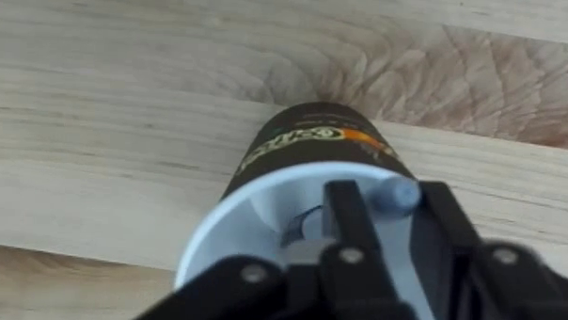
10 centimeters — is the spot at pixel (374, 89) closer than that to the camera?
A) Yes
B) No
B

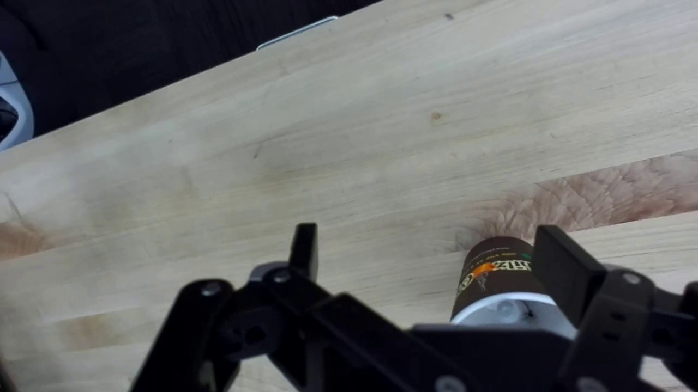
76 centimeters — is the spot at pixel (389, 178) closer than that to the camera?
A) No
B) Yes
B

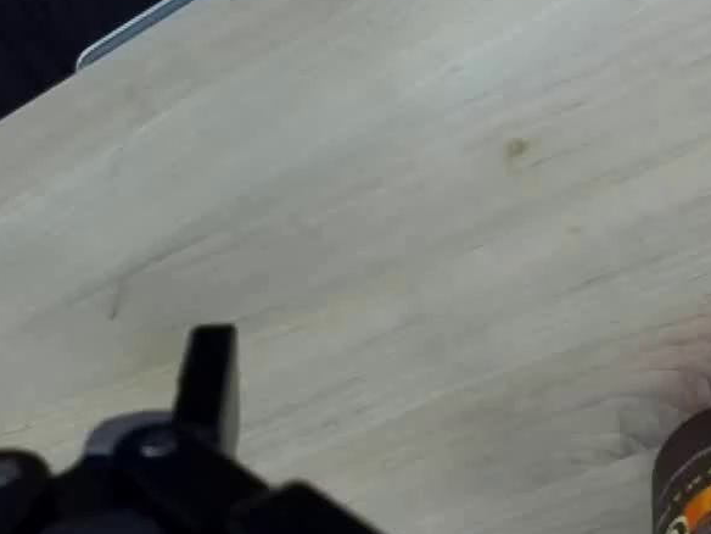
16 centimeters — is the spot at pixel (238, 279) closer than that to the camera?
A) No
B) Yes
A

